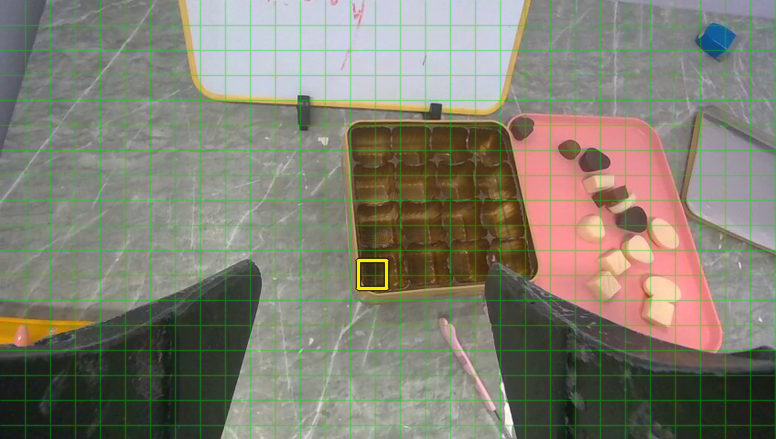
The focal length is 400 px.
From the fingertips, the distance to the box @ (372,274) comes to 257 mm.
